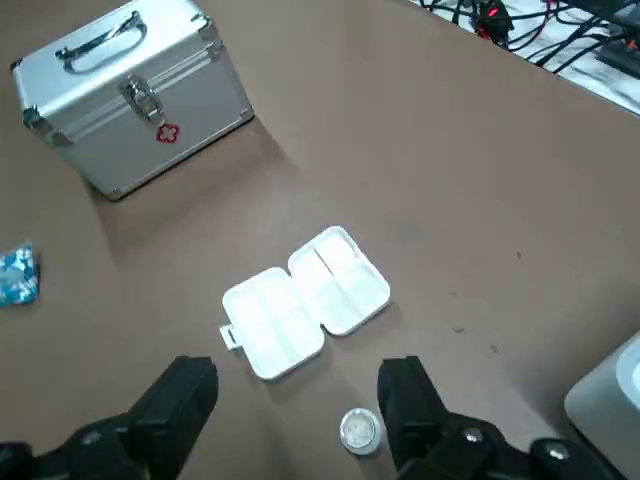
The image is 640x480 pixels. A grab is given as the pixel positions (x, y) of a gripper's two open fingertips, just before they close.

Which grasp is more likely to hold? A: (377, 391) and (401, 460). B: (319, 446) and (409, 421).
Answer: B

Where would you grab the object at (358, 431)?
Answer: [[345, 463], [381, 405]]

